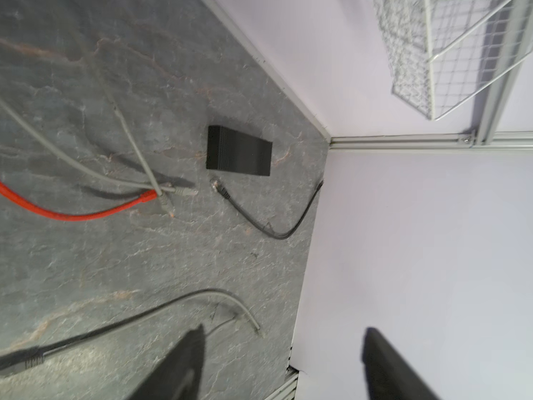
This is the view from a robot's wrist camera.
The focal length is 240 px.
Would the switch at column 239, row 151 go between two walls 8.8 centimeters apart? Yes.
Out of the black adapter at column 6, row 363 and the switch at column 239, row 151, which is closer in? The black adapter.
